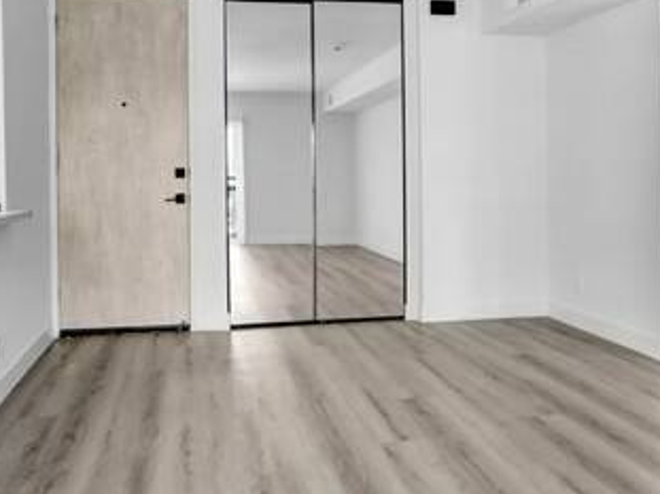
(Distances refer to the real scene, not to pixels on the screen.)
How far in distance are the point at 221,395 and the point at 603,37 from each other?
11.2 ft

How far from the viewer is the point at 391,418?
303cm

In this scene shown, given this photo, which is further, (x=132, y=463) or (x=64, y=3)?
(x=64, y=3)

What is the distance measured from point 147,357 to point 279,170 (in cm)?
209

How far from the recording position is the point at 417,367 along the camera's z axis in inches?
150

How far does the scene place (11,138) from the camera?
3.38 metres

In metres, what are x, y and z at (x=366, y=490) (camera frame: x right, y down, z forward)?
(0.12, 0.86, 2.35)

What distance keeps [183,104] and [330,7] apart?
4.53 feet

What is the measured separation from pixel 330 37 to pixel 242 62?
0.78 meters

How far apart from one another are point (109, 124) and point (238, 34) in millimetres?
1258

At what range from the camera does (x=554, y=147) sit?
489 centimetres

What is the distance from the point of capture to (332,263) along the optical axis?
5.19 m

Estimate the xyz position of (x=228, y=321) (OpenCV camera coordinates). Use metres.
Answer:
(-0.77, 0.53, 4.71)

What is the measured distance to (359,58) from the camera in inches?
202

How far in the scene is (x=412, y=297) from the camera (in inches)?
195

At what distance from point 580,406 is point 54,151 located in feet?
12.1

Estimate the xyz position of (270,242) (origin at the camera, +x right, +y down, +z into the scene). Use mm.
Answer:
(-536, -58, 5515)

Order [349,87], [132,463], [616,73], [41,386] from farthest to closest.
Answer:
[349,87] > [616,73] > [41,386] > [132,463]

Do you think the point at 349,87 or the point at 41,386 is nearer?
the point at 41,386

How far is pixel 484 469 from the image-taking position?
8.30 feet

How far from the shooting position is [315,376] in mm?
3648

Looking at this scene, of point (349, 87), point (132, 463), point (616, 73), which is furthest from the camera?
point (349, 87)
